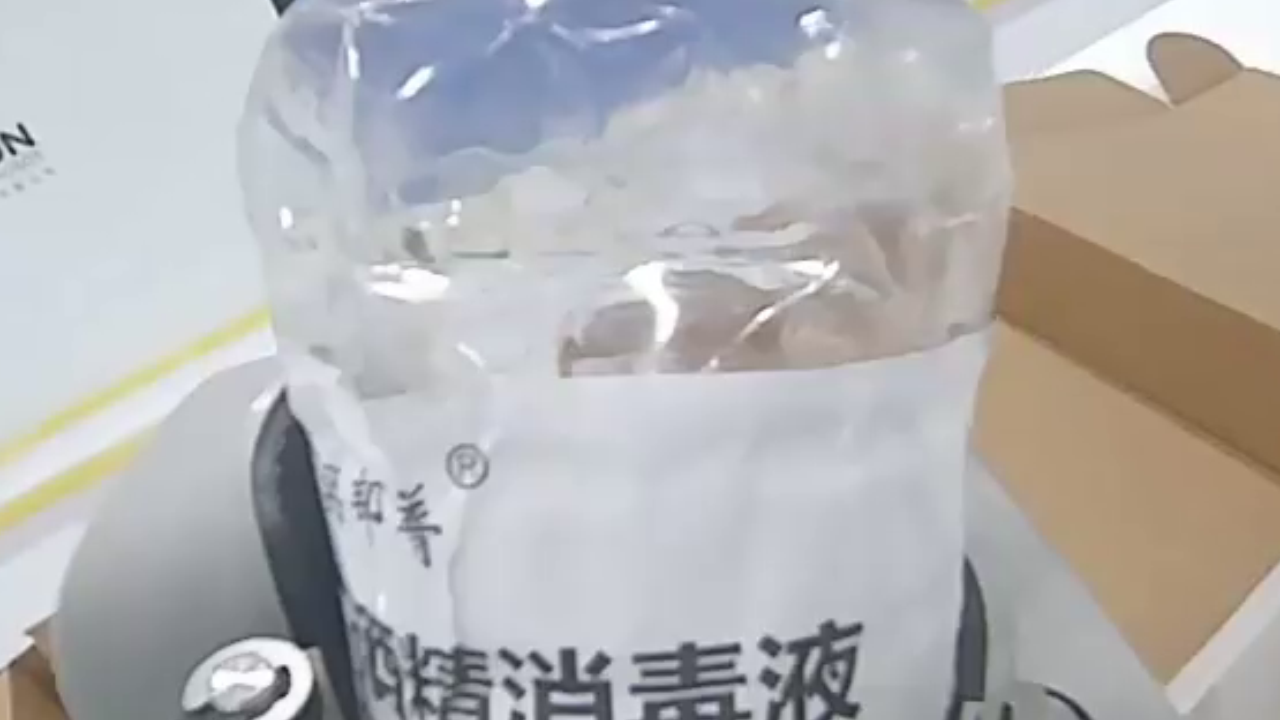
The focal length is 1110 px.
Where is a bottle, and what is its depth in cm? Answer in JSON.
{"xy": [623, 291], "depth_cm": 7.9}
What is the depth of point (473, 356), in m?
0.08
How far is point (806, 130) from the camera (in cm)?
8.1
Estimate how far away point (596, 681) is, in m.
0.08
